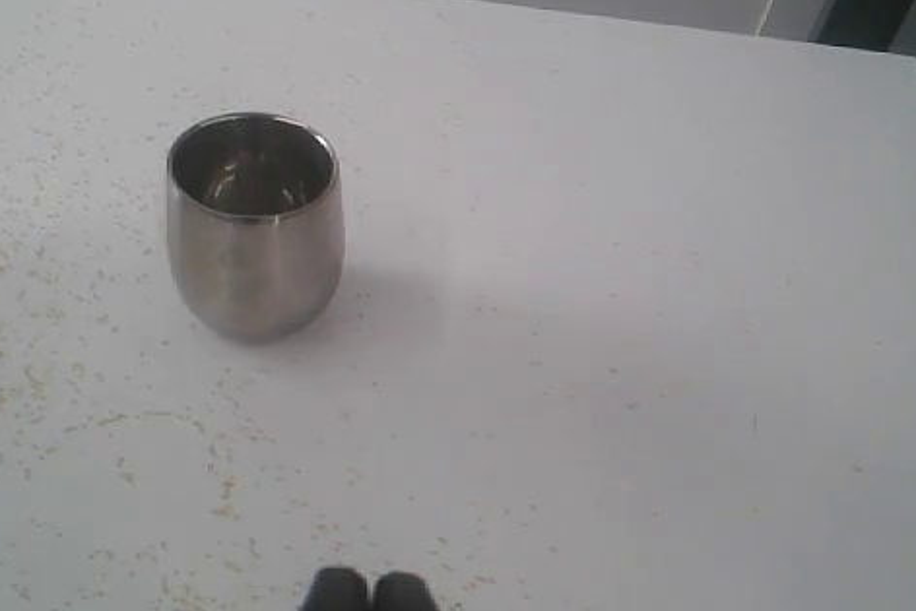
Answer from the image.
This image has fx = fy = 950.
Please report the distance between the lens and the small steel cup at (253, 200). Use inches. 16.1 inches.
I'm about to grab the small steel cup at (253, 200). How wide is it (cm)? 6.9 centimeters.
